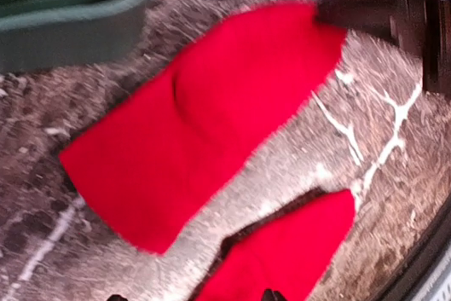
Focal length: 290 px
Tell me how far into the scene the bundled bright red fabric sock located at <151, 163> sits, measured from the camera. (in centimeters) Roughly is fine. 17 cm
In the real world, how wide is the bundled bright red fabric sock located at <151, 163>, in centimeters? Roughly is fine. 8 cm
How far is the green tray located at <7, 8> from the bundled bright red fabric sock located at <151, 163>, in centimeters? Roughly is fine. 15 cm
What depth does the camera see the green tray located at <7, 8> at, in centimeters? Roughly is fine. 16 cm
